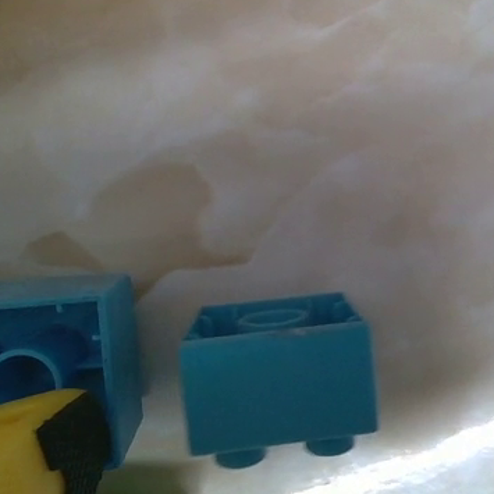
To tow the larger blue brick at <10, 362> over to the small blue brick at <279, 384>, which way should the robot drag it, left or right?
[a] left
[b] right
b

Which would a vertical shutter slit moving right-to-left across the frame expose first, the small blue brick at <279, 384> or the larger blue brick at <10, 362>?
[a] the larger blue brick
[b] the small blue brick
b

